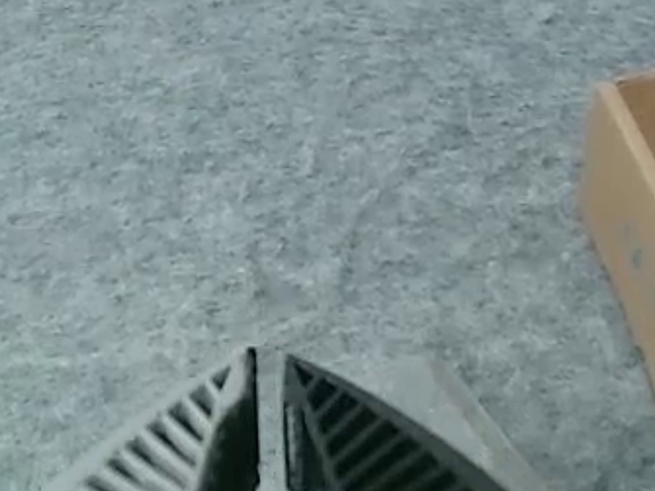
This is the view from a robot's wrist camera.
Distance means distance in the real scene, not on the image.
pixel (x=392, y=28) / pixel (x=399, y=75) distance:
0.04 metres.
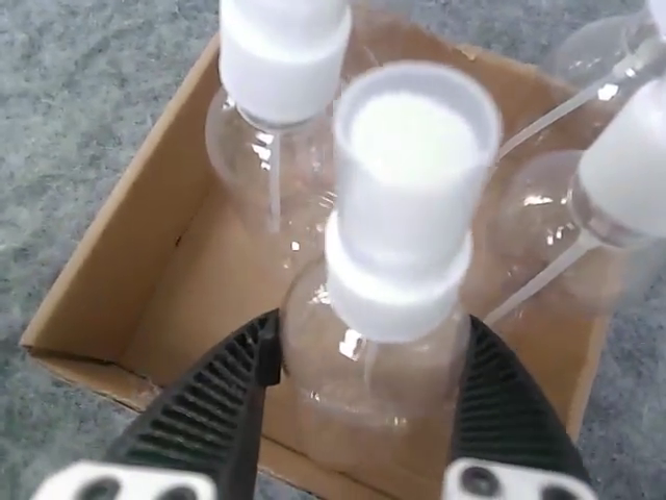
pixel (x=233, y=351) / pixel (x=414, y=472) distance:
0.09 metres.
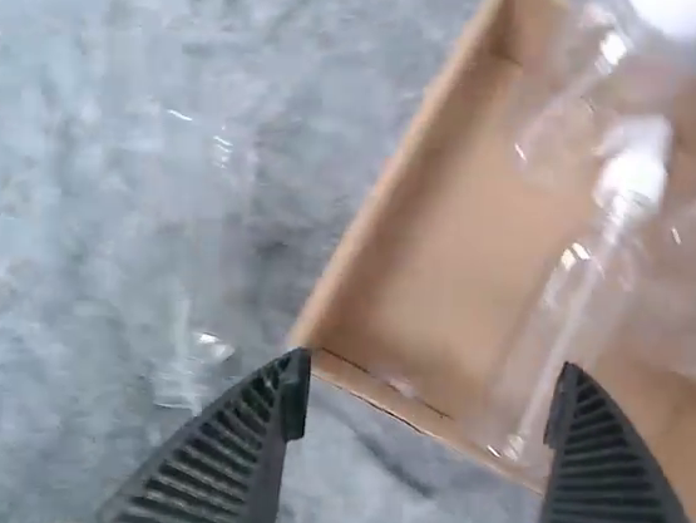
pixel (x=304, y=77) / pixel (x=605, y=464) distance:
0.21 metres.
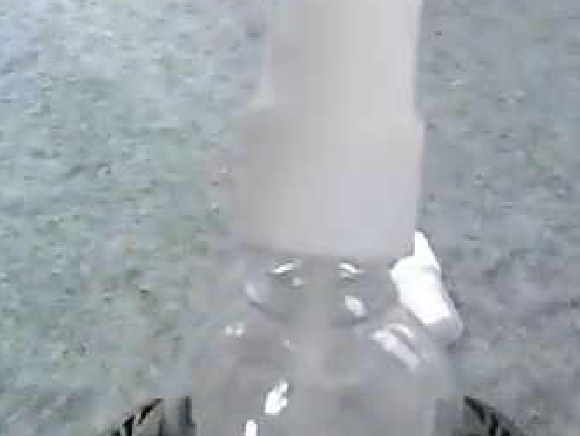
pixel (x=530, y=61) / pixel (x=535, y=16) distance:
0.04 metres.
